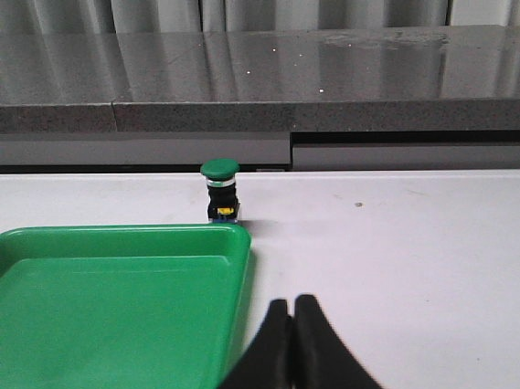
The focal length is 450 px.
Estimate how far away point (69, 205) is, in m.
0.545
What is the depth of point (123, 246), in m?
0.442
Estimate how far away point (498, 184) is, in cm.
55.5
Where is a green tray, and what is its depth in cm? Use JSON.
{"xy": [119, 314], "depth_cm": 37.4}
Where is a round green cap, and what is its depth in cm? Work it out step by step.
Position in the image: (222, 168)
Opposite edges: (201, 169), (238, 169)
Size in the image = 238 - 201 = 37 px
Actual size ≈ 3.6 cm
Depth = focal length · actual size / size in the image = 450 · 3.6 / 37 = 43.8 cm
